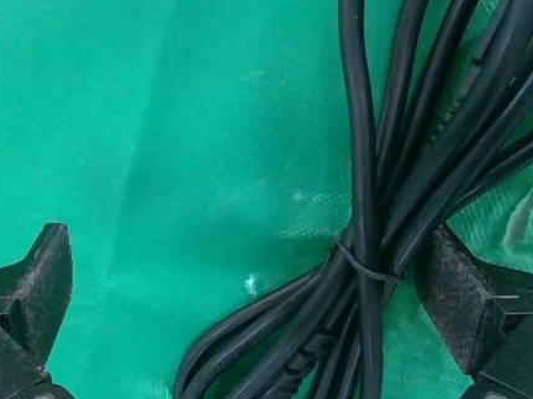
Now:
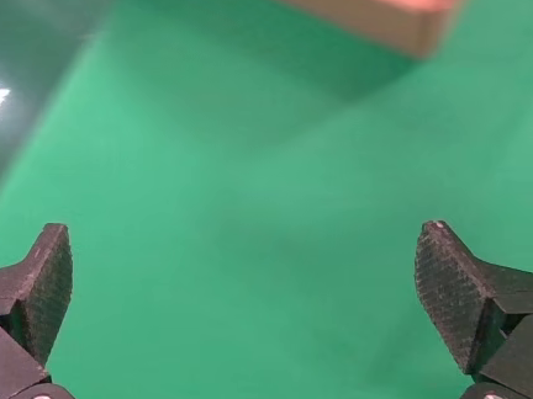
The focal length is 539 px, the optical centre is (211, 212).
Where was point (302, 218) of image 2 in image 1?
out of view
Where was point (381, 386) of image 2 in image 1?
[140, 264]
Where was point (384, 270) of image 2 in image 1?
[97, 100]
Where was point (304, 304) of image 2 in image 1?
[22, 180]
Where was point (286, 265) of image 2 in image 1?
out of view
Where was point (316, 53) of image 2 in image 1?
out of view
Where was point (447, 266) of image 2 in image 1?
on the gripper
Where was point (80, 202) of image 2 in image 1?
out of view
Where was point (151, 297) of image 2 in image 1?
out of view
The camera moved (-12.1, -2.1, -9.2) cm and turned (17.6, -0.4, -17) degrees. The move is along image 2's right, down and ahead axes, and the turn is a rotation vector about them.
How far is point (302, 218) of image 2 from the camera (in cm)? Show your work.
Match in image 1: out of view, so can't triangulate
Depth ≈ 29.7 cm
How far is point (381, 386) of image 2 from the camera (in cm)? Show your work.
Match in image 1: (140, 264)
Lens distortion: small
Without the rotation = (140, 264) rotated by (-17.6, 0.4, 17) degrees = (100, 414)
Disparity in x = 100 - 381 = -281 px
Pixels from centre = 100 - 211 = -111 px
Depth = (focal length * move right - pixels from centre * move ahead) / disparity = (539 * (-12.1) - (-111) * (-9.2)) / (-281) = (-6521.9 - 1021.2) / (-281) = -7543.1 / (-281) = 26.8 cm
